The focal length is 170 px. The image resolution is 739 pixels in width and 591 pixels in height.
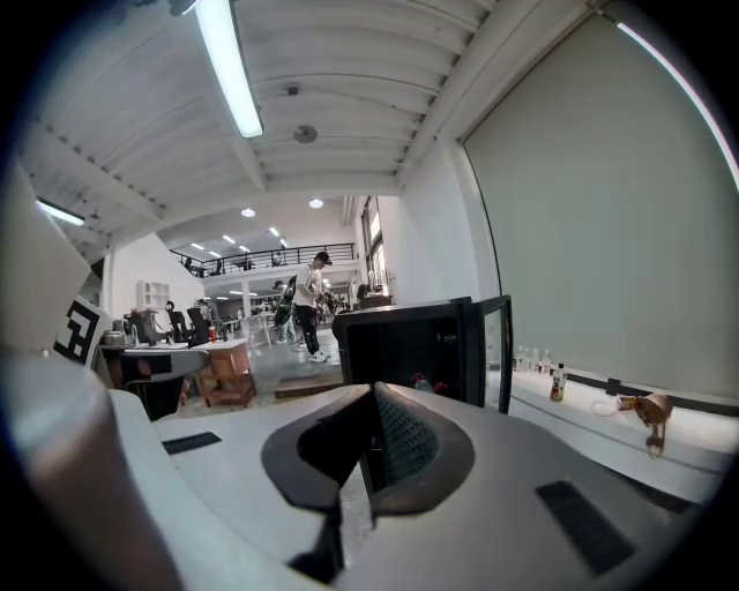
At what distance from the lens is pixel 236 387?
1.705 m

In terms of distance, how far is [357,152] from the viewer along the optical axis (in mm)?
1901

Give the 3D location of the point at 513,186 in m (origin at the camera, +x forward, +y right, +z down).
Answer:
(1.043, 1.131, -0.898)

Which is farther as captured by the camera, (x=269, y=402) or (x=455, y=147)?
(x=269, y=402)

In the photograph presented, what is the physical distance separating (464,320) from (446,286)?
4.883 feet

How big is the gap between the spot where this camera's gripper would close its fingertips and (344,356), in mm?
456

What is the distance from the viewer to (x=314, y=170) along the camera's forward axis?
2.084m

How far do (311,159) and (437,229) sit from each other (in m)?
1.858

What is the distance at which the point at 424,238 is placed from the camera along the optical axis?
2.103 metres

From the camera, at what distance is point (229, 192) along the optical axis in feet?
6.069

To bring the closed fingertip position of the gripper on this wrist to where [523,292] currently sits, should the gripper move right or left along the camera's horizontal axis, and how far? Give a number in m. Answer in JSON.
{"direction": "right", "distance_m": 1.207}

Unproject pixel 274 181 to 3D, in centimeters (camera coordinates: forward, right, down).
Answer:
(198.9, -138.8, -162.0)

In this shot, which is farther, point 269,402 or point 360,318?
point 269,402

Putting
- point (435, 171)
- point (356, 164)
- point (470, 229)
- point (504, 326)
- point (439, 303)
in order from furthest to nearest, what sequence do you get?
point (356, 164)
point (435, 171)
point (470, 229)
point (504, 326)
point (439, 303)

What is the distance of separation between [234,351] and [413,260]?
265.5 centimetres

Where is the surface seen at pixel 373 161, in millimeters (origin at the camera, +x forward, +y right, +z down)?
(2101, 2, -1930)

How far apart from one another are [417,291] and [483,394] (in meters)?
2.130

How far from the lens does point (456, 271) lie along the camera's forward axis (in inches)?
62.69

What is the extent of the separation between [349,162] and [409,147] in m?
0.842

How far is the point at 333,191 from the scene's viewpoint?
2.246m

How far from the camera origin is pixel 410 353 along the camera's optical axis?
79.4 centimetres

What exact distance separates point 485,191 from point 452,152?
539mm

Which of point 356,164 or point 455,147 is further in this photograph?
point 356,164

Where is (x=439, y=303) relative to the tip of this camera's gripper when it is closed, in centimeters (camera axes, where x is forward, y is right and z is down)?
(39.3, 20.3, -3.6)

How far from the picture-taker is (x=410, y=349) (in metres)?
0.793

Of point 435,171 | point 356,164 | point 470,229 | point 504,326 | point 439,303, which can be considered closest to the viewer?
point 439,303

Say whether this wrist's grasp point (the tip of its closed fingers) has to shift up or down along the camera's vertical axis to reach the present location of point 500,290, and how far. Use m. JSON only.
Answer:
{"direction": "up", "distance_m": 0.116}
